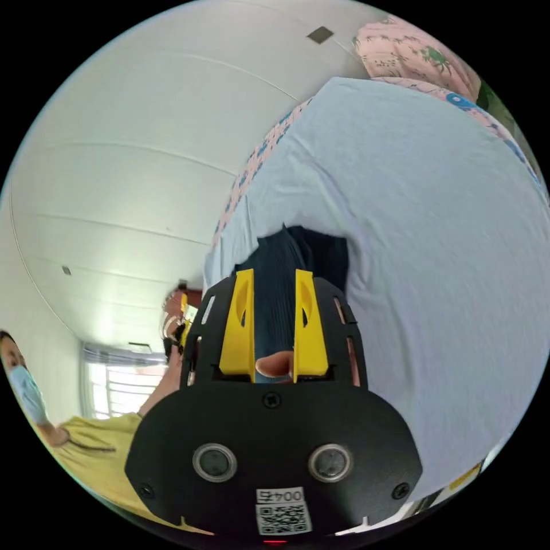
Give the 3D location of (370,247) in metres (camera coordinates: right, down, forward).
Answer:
(0.141, -0.046, 0.209)

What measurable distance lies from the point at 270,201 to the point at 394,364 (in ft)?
1.709

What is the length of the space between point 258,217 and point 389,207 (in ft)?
1.464

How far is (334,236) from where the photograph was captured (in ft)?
0.852

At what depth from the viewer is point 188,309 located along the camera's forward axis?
1.658m

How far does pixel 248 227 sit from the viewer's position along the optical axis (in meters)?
0.596

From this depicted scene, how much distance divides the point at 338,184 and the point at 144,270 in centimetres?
175.8

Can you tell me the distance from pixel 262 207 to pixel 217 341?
1.805ft

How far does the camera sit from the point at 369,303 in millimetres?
200

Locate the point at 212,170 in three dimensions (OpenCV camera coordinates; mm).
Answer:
(-413, -707, 862)

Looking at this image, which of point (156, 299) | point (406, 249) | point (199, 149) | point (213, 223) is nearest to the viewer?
point (406, 249)

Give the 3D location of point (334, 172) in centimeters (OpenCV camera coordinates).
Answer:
(12.5, -22.4, 28.2)

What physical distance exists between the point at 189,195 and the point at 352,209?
1.111 m

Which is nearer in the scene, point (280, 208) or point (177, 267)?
point (280, 208)

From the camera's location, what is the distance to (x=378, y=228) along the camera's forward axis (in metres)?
0.200

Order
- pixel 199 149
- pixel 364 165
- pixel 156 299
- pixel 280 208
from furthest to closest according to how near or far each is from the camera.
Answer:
pixel 156 299
pixel 199 149
pixel 280 208
pixel 364 165

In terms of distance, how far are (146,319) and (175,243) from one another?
1.626 meters

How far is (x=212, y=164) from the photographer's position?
2.717 ft

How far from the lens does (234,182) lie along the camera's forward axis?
986 mm

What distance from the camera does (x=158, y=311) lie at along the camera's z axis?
1871 millimetres

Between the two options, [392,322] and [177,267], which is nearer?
[392,322]

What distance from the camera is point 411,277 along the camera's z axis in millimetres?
157

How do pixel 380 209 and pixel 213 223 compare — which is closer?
pixel 380 209
